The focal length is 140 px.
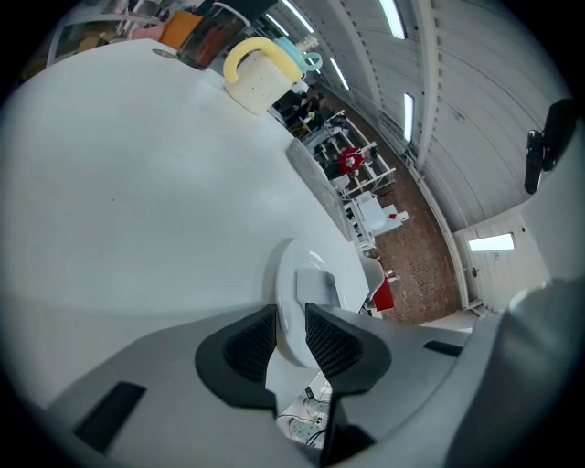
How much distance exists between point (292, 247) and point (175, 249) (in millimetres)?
107

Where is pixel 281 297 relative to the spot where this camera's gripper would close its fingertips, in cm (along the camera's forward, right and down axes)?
(0.0, -1.7, -0.1)

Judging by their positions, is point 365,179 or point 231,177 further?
point 365,179

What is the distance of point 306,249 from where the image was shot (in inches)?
6.82

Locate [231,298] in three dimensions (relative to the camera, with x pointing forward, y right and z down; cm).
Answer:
(8.7, -4.1, 4.4)

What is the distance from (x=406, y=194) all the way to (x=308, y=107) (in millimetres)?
3418

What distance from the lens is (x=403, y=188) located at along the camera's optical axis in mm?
2958

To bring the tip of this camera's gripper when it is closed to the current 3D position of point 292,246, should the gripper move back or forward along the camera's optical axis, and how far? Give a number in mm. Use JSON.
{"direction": "forward", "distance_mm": 40}

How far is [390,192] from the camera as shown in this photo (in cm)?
311.3

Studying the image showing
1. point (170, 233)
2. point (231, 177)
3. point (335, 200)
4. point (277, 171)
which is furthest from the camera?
point (335, 200)

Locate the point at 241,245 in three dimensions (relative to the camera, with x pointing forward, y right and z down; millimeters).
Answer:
(112, -42, 9)

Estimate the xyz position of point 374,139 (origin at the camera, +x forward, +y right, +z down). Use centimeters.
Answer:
(334.3, 250.7, -290.1)

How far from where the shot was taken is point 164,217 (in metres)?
0.069

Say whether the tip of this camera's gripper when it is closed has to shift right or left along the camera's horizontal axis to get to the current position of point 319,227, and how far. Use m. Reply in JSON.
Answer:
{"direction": "right", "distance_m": 0.048}

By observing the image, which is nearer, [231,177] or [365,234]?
[231,177]

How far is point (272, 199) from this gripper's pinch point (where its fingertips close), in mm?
125

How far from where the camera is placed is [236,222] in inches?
4.58

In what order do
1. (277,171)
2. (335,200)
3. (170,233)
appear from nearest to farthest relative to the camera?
1. (170,233)
2. (277,171)
3. (335,200)

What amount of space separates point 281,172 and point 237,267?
19.2 centimetres

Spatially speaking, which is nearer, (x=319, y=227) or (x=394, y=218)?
(x=319, y=227)

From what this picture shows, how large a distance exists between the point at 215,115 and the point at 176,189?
0.149 metres

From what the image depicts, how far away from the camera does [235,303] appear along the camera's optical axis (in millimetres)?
87

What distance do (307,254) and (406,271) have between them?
3966mm

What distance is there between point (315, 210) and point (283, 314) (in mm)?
234

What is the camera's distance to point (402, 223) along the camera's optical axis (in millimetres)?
2959

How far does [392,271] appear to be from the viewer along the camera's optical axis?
111.57 inches

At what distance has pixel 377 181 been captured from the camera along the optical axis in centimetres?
315.4
